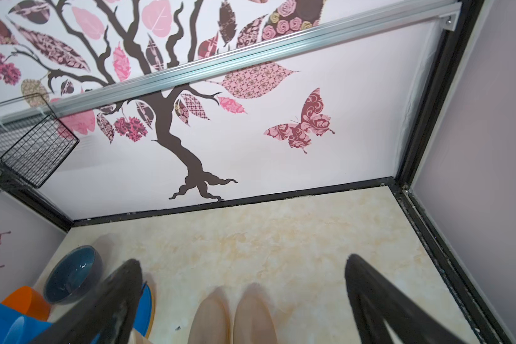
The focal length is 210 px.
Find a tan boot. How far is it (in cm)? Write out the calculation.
Position in the image: (210, 327)
Edge pixels: (193, 319), (229, 319)
Size in pixels = 229 − 193 = 36 px
Real size ≈ 7.9 cm
Distance from the camera = focal length × real size / size in pixels = 210 × 7.9 / 36 = 46.1 cm
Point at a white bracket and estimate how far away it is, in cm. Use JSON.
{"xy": [448, 19], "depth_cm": 36.9}
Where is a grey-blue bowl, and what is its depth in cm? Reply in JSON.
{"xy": [75, 274], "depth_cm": 62.5}
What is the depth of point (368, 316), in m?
0.08
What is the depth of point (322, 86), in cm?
49.1
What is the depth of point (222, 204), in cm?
72.0
